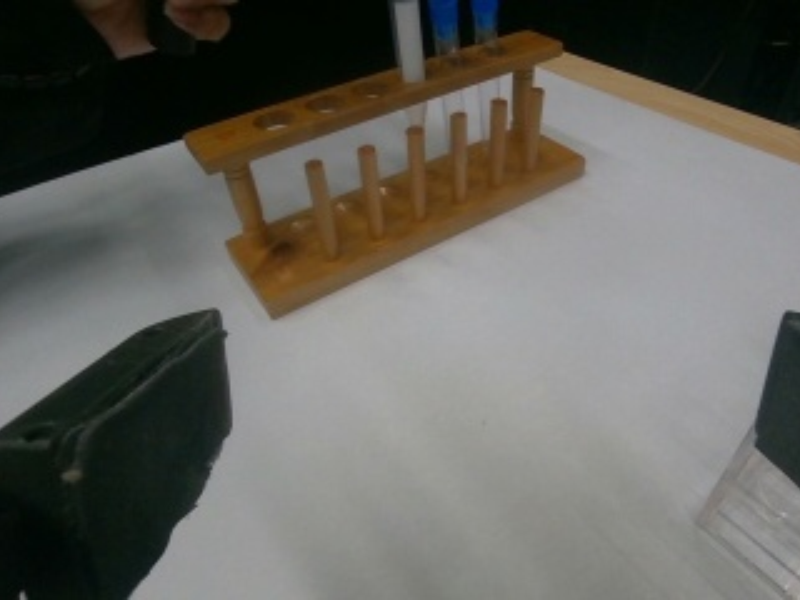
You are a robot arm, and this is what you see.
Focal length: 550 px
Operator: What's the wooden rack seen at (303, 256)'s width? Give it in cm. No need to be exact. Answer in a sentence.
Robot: A gripper closing on the wooden rack seen at (303, 256) needs an opening of about 10 cm.
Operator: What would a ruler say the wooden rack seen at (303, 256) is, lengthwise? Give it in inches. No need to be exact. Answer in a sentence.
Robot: The object referred to as the wooden rack seen at (303, 256) is roughly 8 in long.
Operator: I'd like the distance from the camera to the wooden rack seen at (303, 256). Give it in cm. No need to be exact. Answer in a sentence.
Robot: The distance between the lens and the wooden rack seen at (303, 256) is 32 cm.
